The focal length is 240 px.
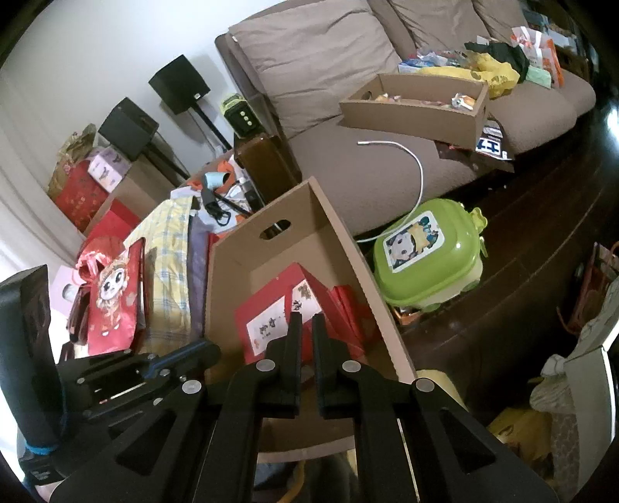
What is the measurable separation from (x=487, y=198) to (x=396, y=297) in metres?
0.670

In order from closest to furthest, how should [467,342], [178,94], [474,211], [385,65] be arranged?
1. [474,211]
2. [467,342]
3. [385,65]
4. [178,94]

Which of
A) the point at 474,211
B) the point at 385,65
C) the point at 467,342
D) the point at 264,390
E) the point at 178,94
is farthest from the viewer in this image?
the point at 178,94

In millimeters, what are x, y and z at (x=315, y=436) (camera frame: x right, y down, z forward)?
(16, 245, 255)

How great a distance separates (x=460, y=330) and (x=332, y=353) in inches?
27.14

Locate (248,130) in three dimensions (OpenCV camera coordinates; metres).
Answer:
(-0.119, -0.268, 0.450)

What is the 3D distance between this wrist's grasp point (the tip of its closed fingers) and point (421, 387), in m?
0.078

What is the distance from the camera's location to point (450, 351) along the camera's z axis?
55.5 centimetres

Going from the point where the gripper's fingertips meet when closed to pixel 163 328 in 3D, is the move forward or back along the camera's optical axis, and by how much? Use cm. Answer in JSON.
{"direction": "forward", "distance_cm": 11.8}

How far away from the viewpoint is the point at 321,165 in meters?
0.559

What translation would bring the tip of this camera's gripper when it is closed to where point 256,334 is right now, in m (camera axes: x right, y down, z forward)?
(-0.060, 0.060, 0.149)

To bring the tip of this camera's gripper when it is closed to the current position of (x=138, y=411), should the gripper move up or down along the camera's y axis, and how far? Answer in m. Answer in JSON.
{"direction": "down", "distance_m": 0.044}

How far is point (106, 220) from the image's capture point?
639 mm

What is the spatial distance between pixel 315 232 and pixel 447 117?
0.384m

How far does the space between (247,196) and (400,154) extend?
383 millimetres

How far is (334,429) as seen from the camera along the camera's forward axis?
25.2cm

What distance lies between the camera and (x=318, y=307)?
9.93 inches

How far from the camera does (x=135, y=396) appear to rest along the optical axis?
0.087 m

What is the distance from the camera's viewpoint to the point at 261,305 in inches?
11.77

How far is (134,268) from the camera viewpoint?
25.6cm

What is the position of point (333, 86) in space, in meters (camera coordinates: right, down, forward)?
(0.097, -0.550, 0.626)

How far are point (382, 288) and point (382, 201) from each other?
0.193 m

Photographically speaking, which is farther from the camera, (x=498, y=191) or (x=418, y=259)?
(x=498, y=191)

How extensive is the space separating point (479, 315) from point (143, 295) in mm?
804

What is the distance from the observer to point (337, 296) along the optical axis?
35.1 cm

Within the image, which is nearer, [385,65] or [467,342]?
[467,342]

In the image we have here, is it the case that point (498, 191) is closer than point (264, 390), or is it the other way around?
point (264, 390)
